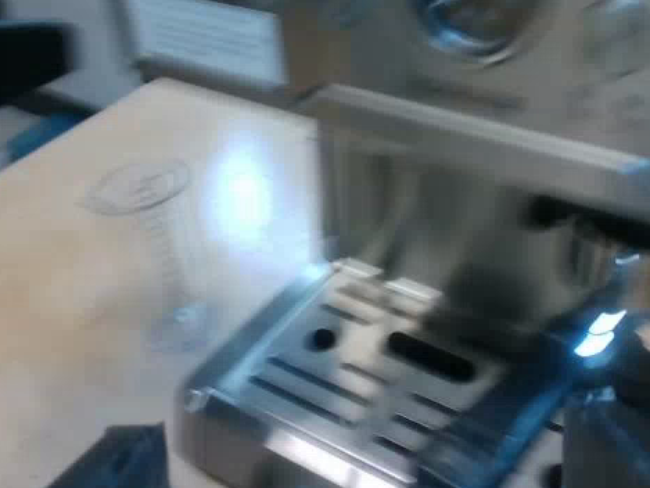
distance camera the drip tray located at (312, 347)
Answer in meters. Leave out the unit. 0.45
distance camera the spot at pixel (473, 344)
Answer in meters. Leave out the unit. 0.43
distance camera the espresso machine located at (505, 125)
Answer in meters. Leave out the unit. 0.24
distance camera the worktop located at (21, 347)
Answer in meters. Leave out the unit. 0.56
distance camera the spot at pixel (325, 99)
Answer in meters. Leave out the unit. 0.28
